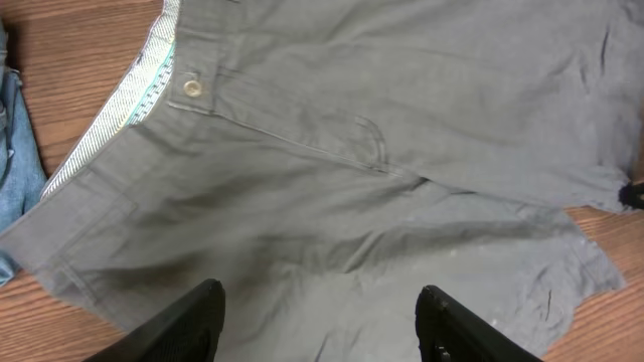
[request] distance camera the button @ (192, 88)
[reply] Roughly 0.282 m from the viewpoint.
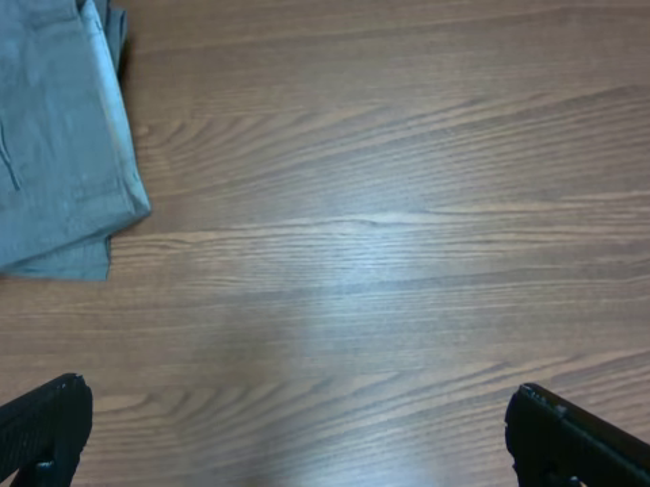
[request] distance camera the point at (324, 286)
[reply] Roughly 0.455 m from the viewpoint.
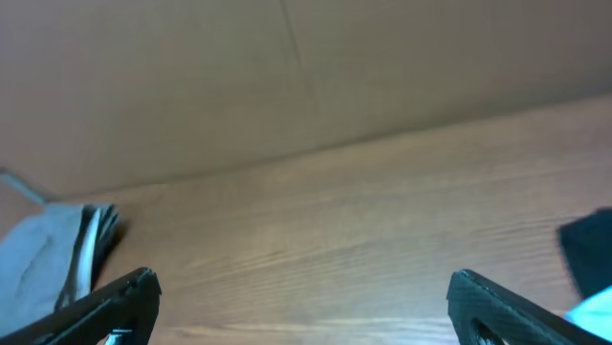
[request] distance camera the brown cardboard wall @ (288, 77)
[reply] Roughly 0.573 m from the viewpoint.
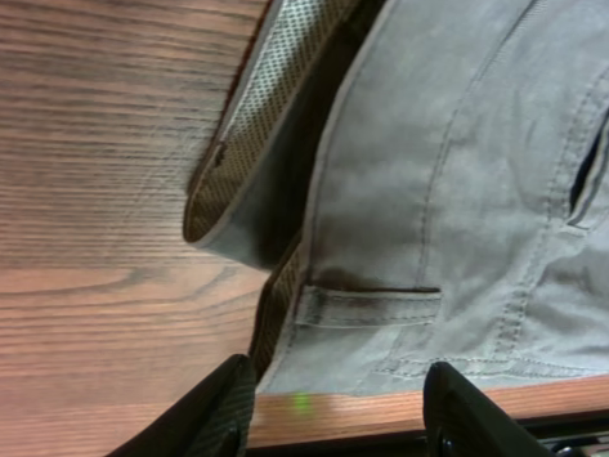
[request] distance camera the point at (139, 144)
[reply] Roughly 0.149 m from the viewpoint.
